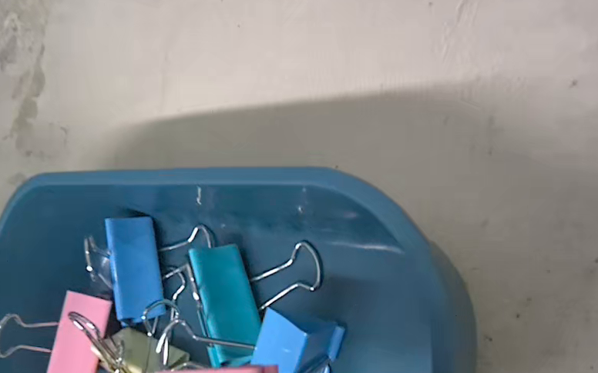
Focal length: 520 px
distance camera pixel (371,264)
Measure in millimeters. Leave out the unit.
212
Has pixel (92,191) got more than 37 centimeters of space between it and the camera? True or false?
False
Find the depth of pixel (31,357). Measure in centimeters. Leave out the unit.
27.1
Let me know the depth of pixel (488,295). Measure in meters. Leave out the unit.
0.187
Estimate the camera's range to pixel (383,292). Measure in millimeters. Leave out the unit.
207
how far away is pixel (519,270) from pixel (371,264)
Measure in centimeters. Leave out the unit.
5.6
